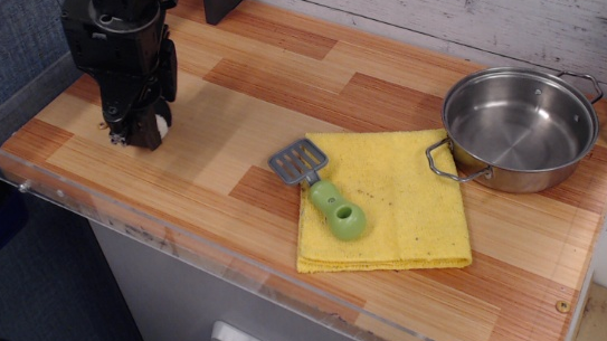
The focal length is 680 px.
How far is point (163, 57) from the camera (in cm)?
46.6
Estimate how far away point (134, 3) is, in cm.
38.2
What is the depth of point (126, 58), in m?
0.417
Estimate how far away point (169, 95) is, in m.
0.499
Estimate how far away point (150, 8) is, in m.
0.401
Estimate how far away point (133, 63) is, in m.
0.420
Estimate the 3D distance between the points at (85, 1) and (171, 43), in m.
0.076
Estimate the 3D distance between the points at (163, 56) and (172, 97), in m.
0.044
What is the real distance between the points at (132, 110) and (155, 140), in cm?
4.2
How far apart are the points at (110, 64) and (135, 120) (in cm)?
3.8
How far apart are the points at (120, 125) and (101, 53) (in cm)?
4.6
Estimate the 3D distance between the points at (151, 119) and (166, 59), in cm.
4.9
